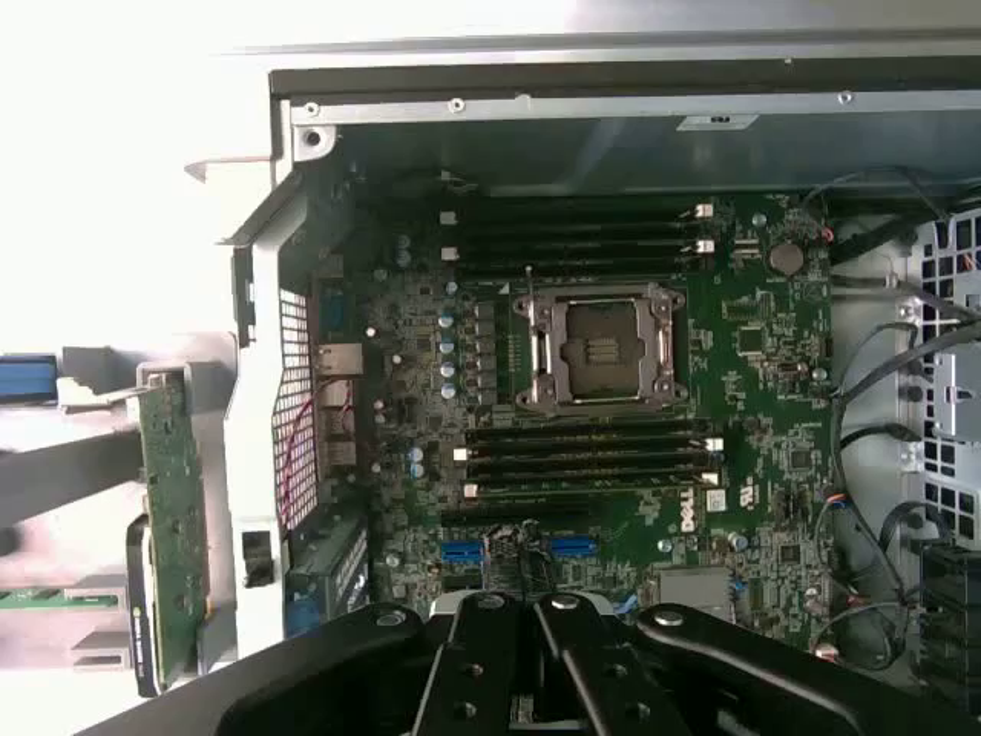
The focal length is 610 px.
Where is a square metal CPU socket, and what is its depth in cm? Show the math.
Location: (601, 338)
Opposite edges: (532, 351), (672, 346)
Span in pixels = sqrt((672 - 532)^2 + (351 - 346)^2) = 140 px
True span ≈ 8.3 cm
Distance = focal length * true span / span in pixels = 610 * 8.3 / 140 = 36.2 cm
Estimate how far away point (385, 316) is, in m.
0.36
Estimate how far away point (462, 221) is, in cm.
34.9
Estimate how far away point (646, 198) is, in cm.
35.5
